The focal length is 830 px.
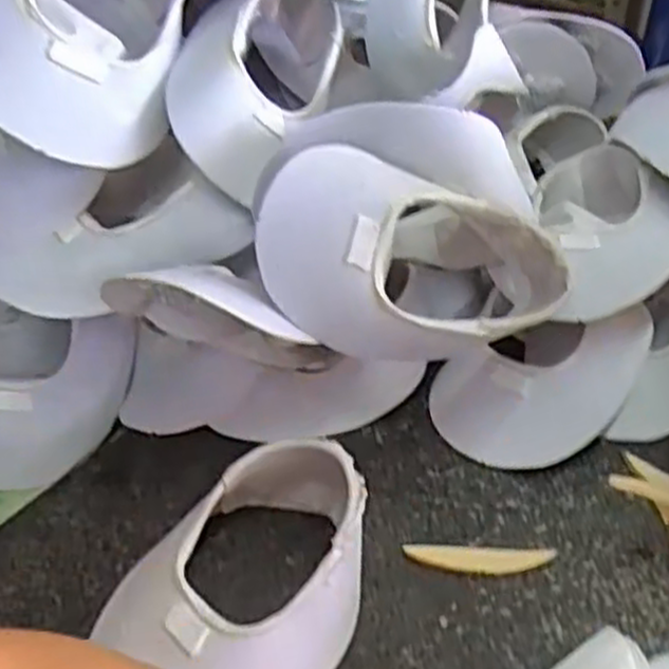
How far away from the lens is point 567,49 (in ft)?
1.92

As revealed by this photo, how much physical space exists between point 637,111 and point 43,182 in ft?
1.19

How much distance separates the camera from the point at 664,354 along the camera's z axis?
0.49 meters

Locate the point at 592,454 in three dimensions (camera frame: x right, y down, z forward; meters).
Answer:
(0.148, 0.069, 0.465)

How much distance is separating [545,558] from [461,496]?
58mm

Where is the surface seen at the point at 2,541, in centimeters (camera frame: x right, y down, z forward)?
(-16.8, 10.6, 44.8)

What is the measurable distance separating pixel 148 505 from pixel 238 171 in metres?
0.18

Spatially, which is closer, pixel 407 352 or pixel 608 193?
pixel 407 352

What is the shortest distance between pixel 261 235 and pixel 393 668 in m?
0.21

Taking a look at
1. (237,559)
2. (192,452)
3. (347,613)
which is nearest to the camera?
(347,613)

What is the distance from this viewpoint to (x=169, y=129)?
473 mm

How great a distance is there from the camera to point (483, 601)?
15.77 inches

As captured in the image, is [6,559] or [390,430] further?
[390,430]

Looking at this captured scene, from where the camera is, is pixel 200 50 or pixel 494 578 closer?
pixel 494 578

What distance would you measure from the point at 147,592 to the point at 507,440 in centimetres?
20.3

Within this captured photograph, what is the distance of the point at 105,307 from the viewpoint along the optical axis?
1.475ft

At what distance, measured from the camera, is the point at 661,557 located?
414 millimetres

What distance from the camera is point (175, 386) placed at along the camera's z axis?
1.647 feet

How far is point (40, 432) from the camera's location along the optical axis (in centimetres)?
51.8

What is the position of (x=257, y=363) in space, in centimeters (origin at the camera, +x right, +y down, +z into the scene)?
(-4.4, 1.7, 49.5)

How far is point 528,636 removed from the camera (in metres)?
0.39

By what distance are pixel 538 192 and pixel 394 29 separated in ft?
0.45

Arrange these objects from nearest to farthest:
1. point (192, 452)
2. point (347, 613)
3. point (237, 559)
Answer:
1. point (347, 613)
2. point (237, 559)
3. point (192, 452)
